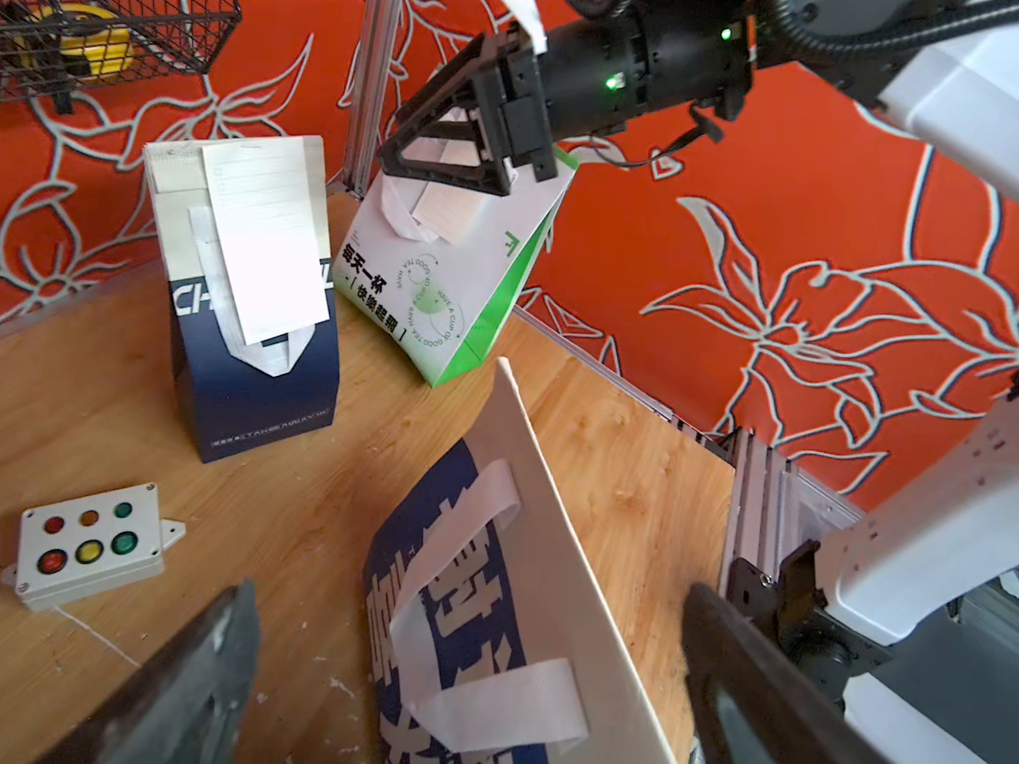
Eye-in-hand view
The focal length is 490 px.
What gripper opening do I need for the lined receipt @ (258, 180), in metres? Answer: About 0.069 m
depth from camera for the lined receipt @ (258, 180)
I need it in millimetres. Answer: About 357 mm
